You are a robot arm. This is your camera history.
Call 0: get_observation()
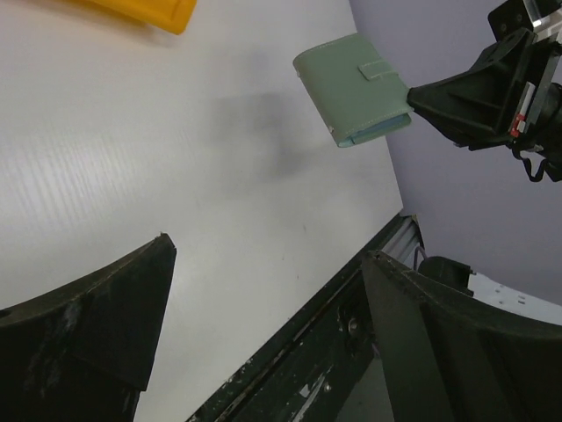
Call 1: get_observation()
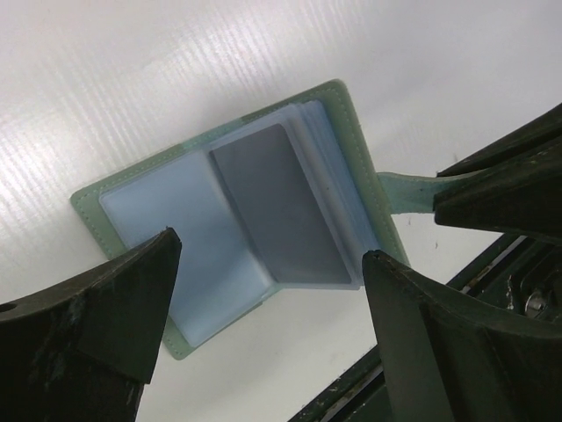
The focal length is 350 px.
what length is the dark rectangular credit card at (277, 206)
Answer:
8.6 cm
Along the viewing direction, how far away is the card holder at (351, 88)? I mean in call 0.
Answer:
31.0 cm
